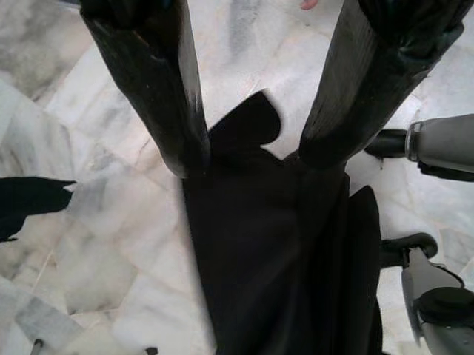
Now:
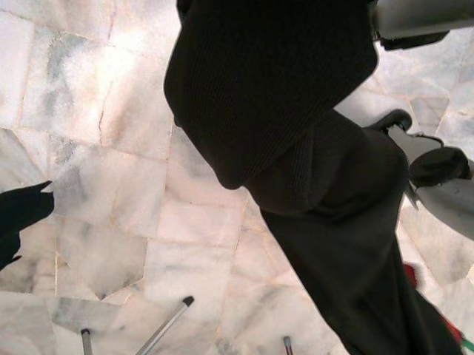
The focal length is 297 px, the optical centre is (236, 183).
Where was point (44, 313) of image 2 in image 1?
[11, 306]
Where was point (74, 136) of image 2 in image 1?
[115, 151]
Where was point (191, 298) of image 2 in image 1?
[155, 350]
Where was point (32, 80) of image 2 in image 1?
[104, 95]
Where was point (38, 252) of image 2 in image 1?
[36, 244]
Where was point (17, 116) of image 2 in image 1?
[78, 119]
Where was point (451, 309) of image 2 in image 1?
out of view
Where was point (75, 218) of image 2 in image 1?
[83, 224]
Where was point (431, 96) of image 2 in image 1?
[464, 232]
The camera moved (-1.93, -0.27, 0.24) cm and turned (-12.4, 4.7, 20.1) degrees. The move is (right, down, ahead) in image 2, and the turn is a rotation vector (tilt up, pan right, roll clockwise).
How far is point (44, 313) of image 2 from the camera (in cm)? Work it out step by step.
Match in image 1: (11, 306)
Lens distortion: small
Corrected for the turn = (11, 306) rotated by (12.4, -4.7, -20.1) degrees = (38, 312)
Parallax in x = 38 - 44 = -6 px, too small to triangulate
Estimated depth ~ 108.0 cm
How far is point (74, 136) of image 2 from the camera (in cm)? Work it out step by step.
Match in image 1: (115, 151)
Lens distortion: small
Corrected for the turn = (115, 151) rotated by (12.4, -4.7, -20.1) degrees = (66, 134)
Parallax in x = 66 - 74 = -8 px, too small to triangulate
Estimated depth ~ 82.5 cm
